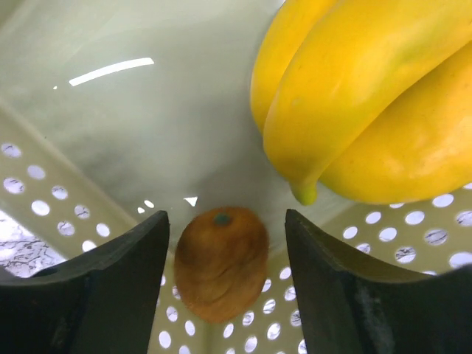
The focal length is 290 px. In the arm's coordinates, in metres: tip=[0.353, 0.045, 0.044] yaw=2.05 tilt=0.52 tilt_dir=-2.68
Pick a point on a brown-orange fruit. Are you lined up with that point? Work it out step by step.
Brown-orange fruit: pixel (220, 262)
Going straight down, the gripper lands at: (227, 195)
Error right in the picture: about -0.003 m
Error up in the picture: about -0.021 m
Picture right, in the arm's axes = (cos(yaw), sin(yaw)) = (cos(2.05), sin(2.05)) = (-0.461, 0.887)
Picture up, in the arm's axes = (-sin(yaw), cos(yaw)) = (-0.887, -0.461)
Move = error right * picture right + error up * picture up = -0.003 * (-0.461, 0.887) + (-0.021) * (-0.887, -0.461) = (0.020, 0.007) m
Target = tip + move = (0.353, 0.045) + (0.020, 0.007) = (0.373, 0.052) m
Distance to move = sqrt(0.020^2 + 0.007^2) = 0.021 m
Lined up (within 0.02 m)? 0.021 >= 0.02, so no
